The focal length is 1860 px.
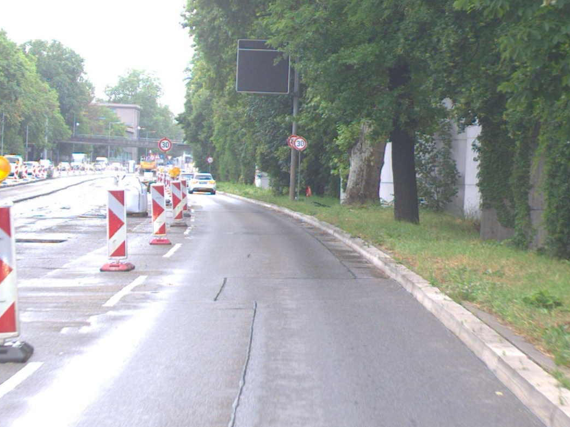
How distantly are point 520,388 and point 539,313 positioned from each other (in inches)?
188

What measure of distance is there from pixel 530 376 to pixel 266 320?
6.46 m

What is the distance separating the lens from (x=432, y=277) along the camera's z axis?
24652 mm

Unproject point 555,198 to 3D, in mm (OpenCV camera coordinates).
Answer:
(5614, -320, 38637)

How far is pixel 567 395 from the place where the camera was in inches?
468

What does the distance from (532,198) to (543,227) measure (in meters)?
4.42

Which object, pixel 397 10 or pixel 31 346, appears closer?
pixel 31 346

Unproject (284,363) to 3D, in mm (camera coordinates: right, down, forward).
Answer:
(-7, 1201, 14996)

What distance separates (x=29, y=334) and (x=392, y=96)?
3436 centimetres

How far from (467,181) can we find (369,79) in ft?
48.5

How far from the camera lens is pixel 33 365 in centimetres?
1499

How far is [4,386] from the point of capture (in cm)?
1333

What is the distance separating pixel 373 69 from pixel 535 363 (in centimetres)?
3544

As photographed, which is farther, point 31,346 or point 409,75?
point 409,75

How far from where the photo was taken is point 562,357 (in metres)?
14.5

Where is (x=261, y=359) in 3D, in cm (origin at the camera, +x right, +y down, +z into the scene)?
(-19, 118, 1520)

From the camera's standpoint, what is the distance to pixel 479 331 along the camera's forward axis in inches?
652

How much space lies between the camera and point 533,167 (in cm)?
3539

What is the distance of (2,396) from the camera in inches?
504

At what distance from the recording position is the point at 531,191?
43.1 metres
